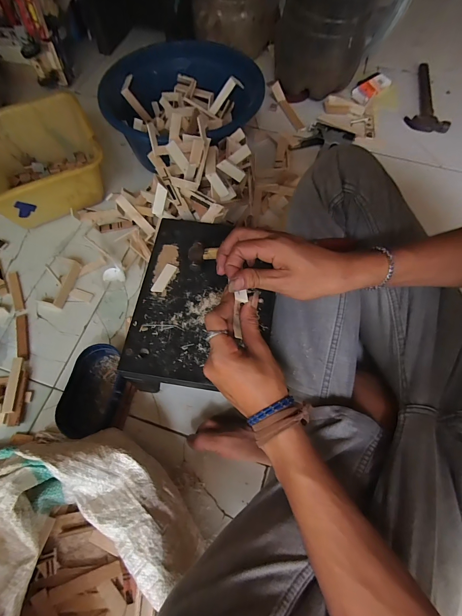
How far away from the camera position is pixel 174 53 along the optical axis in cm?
74.8

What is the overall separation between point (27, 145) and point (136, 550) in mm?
857

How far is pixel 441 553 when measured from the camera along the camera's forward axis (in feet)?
0.961

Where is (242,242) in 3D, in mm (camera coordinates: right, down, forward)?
(11, -70, 342)

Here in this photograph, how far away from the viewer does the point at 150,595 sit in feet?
0.980

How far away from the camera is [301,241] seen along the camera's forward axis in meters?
0.322

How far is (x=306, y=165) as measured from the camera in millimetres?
776

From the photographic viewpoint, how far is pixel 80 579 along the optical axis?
0.379m

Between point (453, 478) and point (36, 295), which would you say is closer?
point (453, 478)

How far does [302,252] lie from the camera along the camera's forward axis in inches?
12.37

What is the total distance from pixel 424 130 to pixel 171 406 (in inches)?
36.91

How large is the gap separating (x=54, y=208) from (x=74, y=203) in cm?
4.4

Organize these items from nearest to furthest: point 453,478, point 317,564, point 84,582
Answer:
point 317,564 < point 453,478 < point 84,582

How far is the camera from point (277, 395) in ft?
0.992

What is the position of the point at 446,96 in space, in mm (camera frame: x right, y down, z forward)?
(604, -590, 947)

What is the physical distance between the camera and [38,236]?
2.186ft

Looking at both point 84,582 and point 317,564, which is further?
point 84,582

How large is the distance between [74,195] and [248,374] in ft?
1.892

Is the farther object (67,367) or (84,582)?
(67,367)

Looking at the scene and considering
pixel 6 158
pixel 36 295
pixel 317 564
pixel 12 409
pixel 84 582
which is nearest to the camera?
pixel 317 564

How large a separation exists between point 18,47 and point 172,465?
3.561 feet

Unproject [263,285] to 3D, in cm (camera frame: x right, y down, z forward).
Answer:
(3.3, -2.3, 33.2)

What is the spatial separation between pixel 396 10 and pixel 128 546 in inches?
54.49
